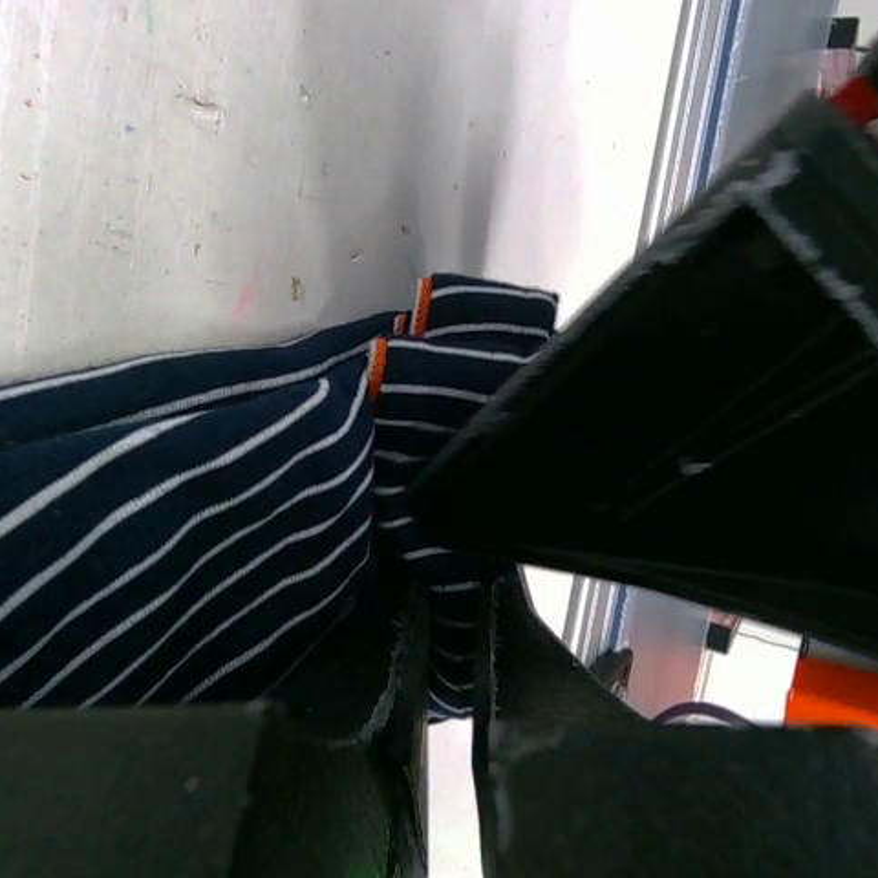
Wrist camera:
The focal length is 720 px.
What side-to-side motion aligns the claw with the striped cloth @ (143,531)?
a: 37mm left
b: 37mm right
a
